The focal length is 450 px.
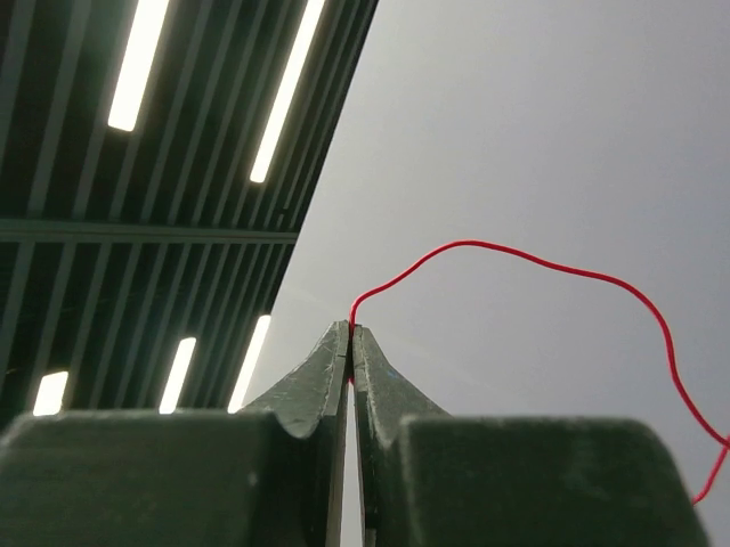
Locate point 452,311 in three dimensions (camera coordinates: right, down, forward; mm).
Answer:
(149, 53, 693)

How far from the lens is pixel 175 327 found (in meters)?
2.29

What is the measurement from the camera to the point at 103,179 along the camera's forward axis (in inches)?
64.29

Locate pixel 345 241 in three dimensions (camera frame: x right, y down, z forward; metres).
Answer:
(-0.018, -0.061, 0.751)

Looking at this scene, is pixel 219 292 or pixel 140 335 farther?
pixel 219 292

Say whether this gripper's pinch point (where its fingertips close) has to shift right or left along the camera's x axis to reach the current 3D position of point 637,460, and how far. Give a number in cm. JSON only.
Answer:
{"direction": "right", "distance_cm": 2.2}

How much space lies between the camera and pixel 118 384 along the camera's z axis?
2066mm

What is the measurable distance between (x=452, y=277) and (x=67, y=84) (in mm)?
1377

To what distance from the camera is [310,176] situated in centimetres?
284.7

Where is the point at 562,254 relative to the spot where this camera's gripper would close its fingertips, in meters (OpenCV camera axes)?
(0.293, -0.050, 0.479)

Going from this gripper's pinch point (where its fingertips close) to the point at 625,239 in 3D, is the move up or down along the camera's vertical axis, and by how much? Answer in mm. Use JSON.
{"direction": "up", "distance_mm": 69}

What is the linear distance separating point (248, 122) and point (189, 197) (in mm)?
467

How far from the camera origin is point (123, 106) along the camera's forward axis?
1.57 m

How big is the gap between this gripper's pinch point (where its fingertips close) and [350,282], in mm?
601

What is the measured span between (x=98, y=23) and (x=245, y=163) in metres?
0.96

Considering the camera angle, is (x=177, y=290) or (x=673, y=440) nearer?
(x=673, y=440)

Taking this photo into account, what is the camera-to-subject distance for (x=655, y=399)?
593 millimetres

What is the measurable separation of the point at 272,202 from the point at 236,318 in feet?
2.49

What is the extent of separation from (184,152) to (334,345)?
201.8 cm

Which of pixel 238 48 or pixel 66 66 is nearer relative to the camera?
pixel 66 66

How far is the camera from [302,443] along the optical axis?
0.142 feet

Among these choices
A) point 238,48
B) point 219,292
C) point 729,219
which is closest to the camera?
point 729,219

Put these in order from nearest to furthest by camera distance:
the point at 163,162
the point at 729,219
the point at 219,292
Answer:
the point at 729,219, the point at 163,162, the point at 219,292

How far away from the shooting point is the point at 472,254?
2.220 ft

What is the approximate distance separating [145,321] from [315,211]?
1.65 meters

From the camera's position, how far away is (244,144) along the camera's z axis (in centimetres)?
223.9

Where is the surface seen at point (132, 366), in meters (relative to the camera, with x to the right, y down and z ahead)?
(-1.054, 0.420, 2.100)
